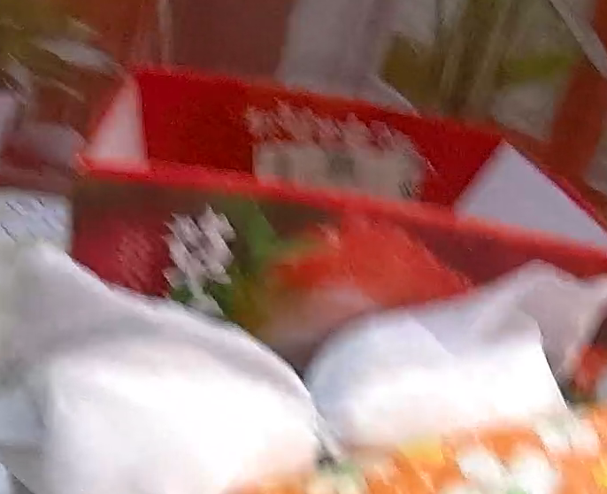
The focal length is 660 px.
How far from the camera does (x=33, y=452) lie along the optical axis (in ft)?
0.718

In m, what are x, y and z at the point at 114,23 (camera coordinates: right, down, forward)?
(-0.174, -0.217, 0.588)

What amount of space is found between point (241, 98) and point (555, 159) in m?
0.354

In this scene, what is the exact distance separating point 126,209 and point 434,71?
42.7 cm

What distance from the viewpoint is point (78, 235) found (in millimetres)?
279

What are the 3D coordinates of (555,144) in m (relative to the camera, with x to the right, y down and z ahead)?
(0.257, -0.114, 0.653)

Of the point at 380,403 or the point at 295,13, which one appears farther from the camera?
the point at 295,13

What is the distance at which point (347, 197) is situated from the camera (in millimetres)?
287

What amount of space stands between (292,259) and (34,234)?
0.259m

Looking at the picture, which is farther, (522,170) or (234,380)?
(522,170)

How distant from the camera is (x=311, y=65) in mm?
617

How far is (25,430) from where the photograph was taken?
0.743ft

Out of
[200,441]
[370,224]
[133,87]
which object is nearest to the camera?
[200,441]

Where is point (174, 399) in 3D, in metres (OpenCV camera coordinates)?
(-0.046, 0.053, 0.228)

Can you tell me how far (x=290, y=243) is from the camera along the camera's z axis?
294 mm

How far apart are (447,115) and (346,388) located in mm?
442

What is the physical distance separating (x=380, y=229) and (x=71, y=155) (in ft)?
1.466

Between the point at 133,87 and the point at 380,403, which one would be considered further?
the point at 133,87

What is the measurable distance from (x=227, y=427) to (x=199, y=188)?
102 millimetres

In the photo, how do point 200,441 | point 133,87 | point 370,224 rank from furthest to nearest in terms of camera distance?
point 133,87
point 370,224
point 200,441

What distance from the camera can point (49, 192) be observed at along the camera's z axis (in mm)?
656

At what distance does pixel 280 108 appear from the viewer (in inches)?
19.08

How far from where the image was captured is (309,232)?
292 millimetres
